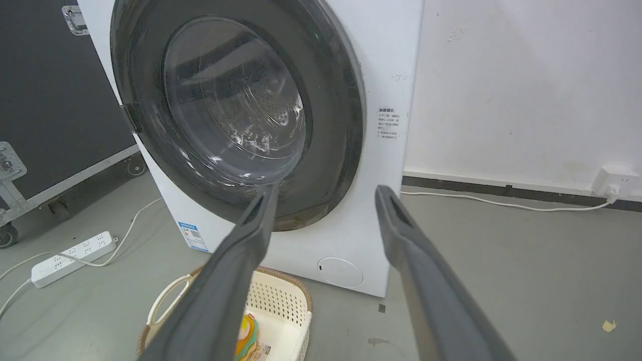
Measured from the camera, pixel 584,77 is 65.8 cm away.
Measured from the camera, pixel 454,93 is 78.8 cm away.
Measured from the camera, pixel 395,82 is 32.8 cm away.
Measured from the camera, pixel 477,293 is 61.1 cm away.
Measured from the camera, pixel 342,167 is 37.3 cm away.
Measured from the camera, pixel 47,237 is 91.8 cm away.
